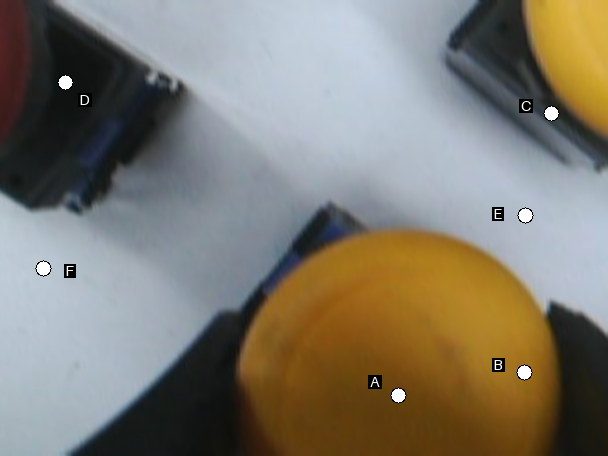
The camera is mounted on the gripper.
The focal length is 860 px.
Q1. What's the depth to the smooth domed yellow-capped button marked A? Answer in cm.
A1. 10.0 cm

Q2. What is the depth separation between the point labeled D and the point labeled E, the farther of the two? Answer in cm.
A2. 3.4 cm

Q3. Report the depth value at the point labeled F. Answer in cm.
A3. 17.7 cm

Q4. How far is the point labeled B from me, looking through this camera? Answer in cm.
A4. 10.1 cm

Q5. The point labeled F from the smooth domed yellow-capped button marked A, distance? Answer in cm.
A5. 9.9 cm

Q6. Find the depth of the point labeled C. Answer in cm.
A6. 13.6 cm

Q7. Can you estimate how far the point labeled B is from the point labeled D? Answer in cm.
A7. 8.1 cm

